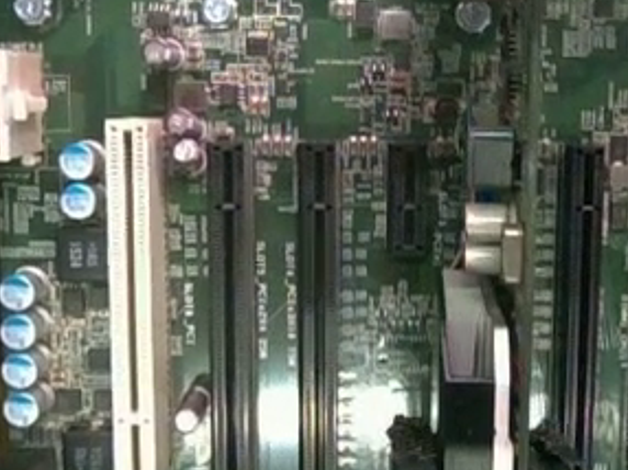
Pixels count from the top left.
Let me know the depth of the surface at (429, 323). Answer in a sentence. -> The image puts the surface at (429, 323) at a depth of 8.2 inches.
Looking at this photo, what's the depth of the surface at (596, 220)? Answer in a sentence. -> Looking through the camera, the surface at (596, 220) is about 7.7 inches away.
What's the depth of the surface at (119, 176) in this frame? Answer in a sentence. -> Along the camera's viewing axis, the surface at (119, 176) is 7.7 inches out.
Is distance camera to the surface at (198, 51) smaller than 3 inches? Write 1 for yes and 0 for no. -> 0
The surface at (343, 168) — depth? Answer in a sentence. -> The image puts the surface at (343, 168) at a depth of 8.0 inches.
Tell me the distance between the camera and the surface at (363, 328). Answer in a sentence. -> Along the camera's viewing axis, the surface at (363, 328) is 8.2 inches out.
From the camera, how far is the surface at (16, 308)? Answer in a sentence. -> From where the picture was taken, the surface at (16, 308) is about 8.2 inches away.
